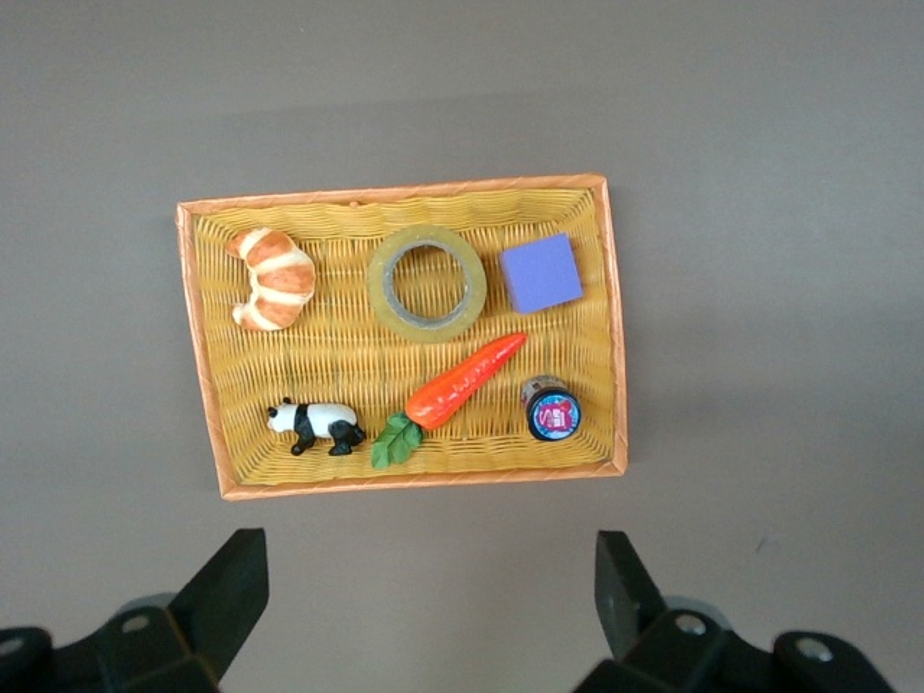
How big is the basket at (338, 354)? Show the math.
True size: about 40.1 cm
Edges: (195, 351), (622, 322)
Size in pixels = sqrt((622 - 195)^2 + (351 - 322)^2) = 428 px
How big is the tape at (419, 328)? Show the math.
True size: about 11.1 cm
Edges: (367, 284), (485, 284)
Size in pixels = 485 - 367 = 118 px
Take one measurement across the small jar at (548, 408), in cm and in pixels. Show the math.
True size: about 4.5 cm
Edges: (528, 414), (576, 400)
Size in pixels = sqrt((576 - 528)^2 + (414 - 400)^2) = 50 px
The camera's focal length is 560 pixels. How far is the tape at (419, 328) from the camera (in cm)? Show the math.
Depth = focal length * true size / size in pixels = 560 * 11.1 / 118 = 52.7 cm
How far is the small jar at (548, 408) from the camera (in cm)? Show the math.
Depth = focal length * true size / size in pixels = 560 * 4.5 / 50 = 50.4 cm
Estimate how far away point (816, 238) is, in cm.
57.5
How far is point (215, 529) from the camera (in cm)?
60.7
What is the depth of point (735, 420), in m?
0.598
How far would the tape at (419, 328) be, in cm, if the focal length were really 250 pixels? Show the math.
Depth = focal length * true size / size in pixels = 250 * 11.1 / 118 = 23.5 cm
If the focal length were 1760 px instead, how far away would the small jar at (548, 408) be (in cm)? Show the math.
Depth = focal length * true size / size in pixels = 1760 * 4.5 / 50 = 158.4 cm
